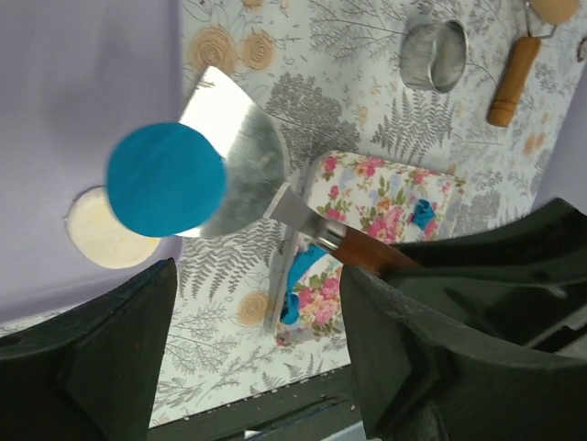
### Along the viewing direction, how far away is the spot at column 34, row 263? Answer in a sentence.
The spot at column 34, row 263 lies at roughly 24.8 cm from the camera.

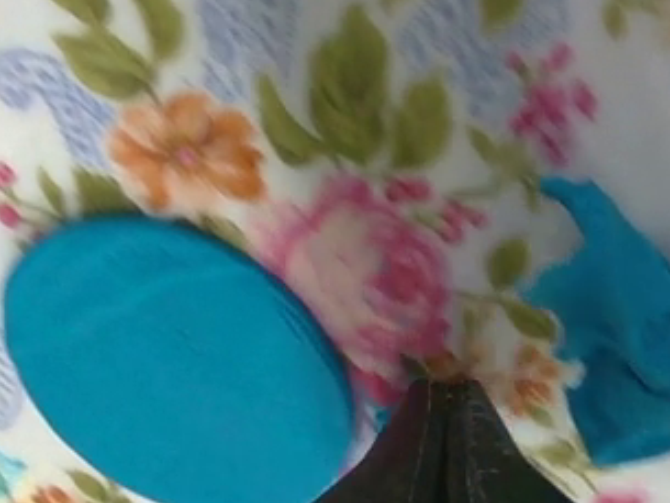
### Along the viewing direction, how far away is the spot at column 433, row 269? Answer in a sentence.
The spot at column 433, row 269 lies at roughly 14.1 cm from the camera.

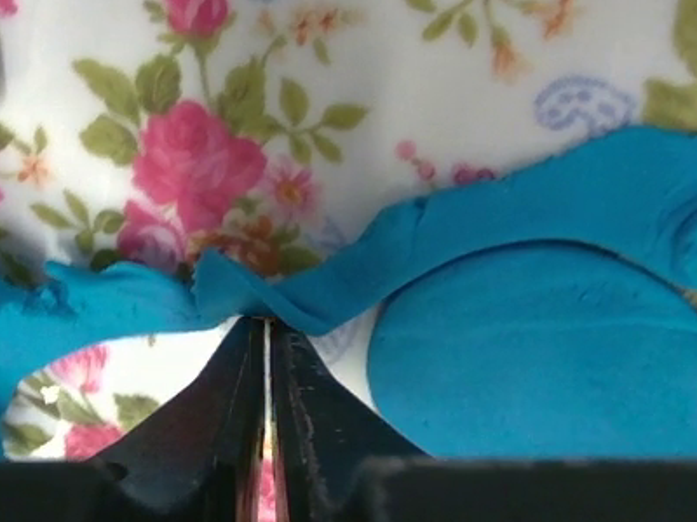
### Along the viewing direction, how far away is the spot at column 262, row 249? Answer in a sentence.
The spot at column 262, row 249 lies at roughly 14.2 cm from the camera.

